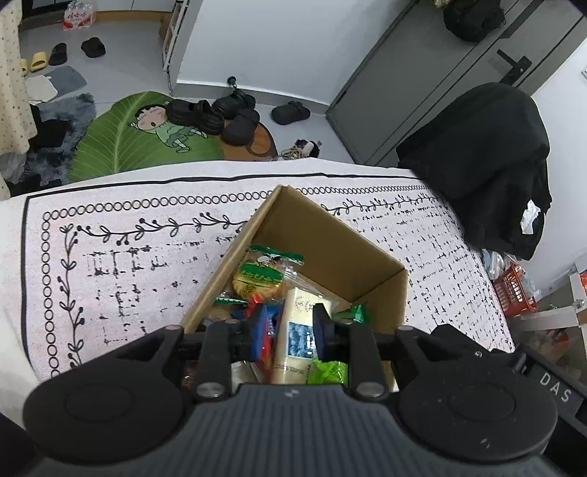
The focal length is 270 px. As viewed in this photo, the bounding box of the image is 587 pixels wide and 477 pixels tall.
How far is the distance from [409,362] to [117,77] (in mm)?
1472

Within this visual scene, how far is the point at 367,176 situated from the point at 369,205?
70 millimetres

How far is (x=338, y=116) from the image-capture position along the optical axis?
1.450m

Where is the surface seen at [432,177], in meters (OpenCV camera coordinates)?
(0.323, -0.153, 0.551)

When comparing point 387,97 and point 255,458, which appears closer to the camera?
point 255,458

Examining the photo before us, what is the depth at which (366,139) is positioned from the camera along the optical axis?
1313 mm

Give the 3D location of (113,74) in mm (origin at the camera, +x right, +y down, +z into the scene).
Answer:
(-862, -827, 916)

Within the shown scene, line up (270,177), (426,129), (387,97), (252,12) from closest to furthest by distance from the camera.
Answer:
(270,177) → (426,129) → (252,12) → (387,97)

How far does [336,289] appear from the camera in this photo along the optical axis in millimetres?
308

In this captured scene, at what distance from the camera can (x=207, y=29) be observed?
2.629 ft

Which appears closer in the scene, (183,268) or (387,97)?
(183,268)

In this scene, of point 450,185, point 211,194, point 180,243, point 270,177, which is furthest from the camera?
point 450,185

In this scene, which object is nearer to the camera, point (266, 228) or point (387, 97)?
point (266, 228)

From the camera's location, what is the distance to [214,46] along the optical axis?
892mm

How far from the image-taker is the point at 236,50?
3.119 ft

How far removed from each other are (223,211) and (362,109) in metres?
1.295

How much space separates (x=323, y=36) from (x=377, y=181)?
3.343ft

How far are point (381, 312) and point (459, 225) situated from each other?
0.446 metres

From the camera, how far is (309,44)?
103.6 cm

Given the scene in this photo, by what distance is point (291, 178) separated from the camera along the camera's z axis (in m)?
0.378

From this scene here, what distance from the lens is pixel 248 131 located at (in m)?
1.053

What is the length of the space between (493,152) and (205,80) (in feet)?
3.783

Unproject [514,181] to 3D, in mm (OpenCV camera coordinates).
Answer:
(497, -142, 445)
